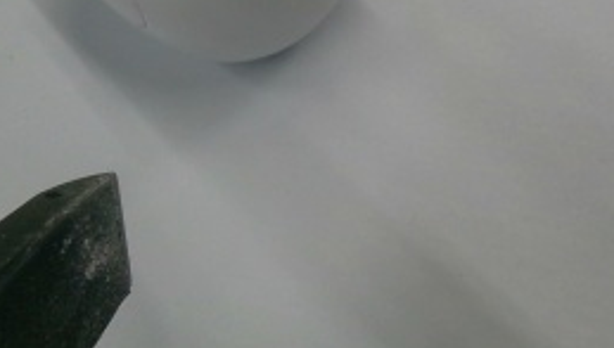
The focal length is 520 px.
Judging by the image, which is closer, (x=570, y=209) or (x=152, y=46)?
(x=570, y=209)

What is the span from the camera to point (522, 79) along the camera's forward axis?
0.169 metres

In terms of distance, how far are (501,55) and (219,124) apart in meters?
0.100

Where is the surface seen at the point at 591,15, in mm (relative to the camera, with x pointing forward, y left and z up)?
(176, -102, 57)

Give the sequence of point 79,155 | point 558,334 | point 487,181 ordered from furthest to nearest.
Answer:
point 79,155 → point 487,181 → point 558,334

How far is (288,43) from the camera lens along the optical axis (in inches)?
6.54

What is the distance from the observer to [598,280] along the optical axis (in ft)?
0.455

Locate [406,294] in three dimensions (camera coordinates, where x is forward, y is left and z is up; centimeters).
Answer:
(14.5, -2.8, -3.4)

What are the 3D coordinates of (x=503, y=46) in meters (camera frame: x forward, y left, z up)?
(0.176, -0.069, 0.045)

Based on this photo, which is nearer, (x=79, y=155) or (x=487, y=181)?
(x=487, y=181)

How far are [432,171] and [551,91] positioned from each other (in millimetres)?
50

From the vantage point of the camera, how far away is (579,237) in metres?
0.144

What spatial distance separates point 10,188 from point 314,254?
105mm

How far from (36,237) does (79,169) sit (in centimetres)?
11.3

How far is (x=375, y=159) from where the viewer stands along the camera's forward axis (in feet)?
0.537

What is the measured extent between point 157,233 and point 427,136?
0.091 metres

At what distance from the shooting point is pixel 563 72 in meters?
0.168

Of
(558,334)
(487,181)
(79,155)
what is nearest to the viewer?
(558,334)

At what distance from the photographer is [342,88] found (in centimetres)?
17.7

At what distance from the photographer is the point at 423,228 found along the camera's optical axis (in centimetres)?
15.2

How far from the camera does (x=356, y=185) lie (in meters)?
0.161

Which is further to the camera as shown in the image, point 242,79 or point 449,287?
point 242,79

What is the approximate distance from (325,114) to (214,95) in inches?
1.60
